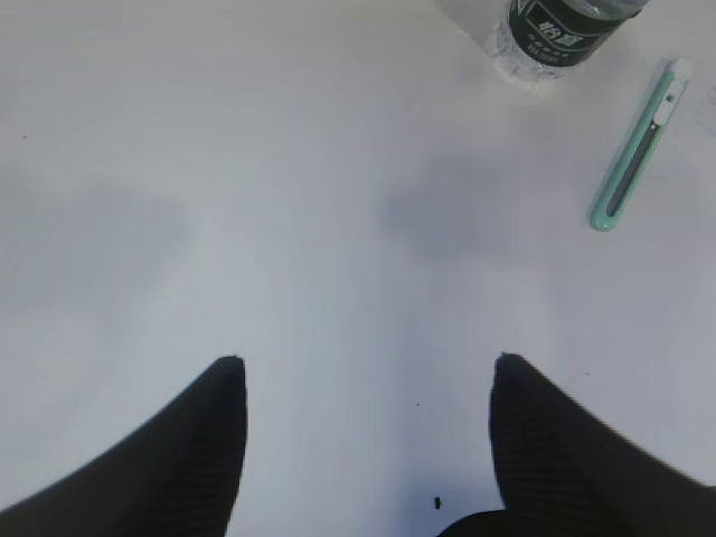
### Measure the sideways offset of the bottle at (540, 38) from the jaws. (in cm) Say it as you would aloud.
ten centimetres right

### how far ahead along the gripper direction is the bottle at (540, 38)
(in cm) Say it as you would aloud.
twenty-four centimetres

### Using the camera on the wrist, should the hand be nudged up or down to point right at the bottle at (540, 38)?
up

